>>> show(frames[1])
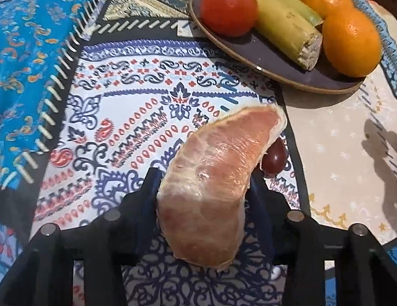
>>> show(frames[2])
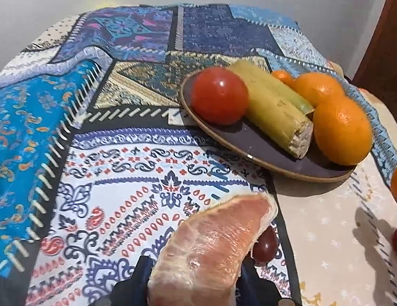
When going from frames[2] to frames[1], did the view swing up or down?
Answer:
down
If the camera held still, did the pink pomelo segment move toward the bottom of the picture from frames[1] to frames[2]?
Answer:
yes
